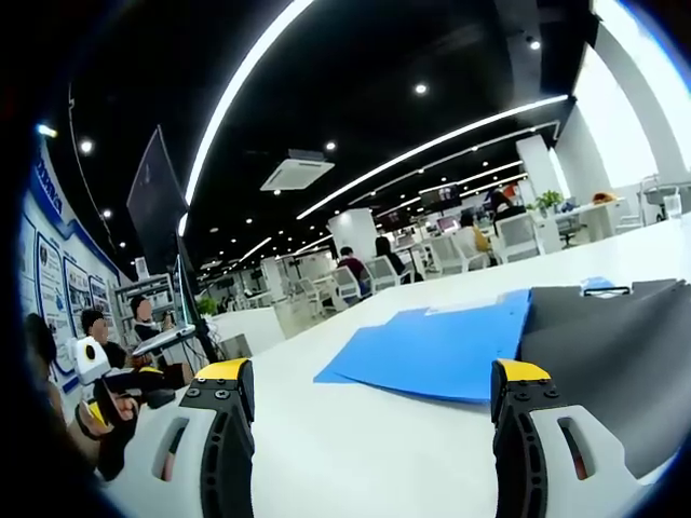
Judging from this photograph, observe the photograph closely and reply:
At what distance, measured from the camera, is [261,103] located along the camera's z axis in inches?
79.60

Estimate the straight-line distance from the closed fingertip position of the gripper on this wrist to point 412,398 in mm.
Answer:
192

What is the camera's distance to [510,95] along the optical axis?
271.7cm

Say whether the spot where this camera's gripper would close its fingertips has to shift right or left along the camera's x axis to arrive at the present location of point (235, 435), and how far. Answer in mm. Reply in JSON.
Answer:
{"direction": "left", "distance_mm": 57}

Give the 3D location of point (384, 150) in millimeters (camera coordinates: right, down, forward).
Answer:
(353, -2238, 4169)

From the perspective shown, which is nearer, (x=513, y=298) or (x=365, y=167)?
(x=513, y=298)

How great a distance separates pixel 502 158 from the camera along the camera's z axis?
17.191ft

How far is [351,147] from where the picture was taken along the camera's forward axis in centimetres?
375.4

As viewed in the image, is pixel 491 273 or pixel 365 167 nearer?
pixel 491 273

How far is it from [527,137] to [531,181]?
1.356 metres

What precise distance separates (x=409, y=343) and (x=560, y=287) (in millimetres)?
315

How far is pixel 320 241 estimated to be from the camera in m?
5.429

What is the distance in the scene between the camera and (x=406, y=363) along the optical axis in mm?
336

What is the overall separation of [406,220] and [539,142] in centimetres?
498.5

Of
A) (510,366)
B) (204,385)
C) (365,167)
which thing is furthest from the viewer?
(365,167)

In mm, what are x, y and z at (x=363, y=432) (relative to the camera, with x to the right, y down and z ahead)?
(-5, 205, 219)

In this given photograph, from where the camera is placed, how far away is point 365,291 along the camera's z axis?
146.88 inches

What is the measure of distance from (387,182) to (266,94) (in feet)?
12.538

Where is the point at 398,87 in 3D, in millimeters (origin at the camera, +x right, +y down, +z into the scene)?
(441, -2437, 2478)

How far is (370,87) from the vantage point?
239.0 centimetres

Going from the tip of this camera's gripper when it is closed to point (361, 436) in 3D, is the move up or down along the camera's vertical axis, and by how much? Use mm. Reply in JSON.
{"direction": "down", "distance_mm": 150}

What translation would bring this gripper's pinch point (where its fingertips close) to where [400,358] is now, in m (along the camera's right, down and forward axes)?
(0.044, 0.107, 0.230)

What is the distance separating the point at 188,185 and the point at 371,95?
278.0 cm

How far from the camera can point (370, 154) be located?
13.777 feet

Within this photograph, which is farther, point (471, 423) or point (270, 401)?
point (270, 401)

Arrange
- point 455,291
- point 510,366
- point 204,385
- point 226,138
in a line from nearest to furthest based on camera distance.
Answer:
1. point 204,385
2. point 510,366
3. point 455,291
4. point 226,138

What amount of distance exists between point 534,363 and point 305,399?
1.140 feet
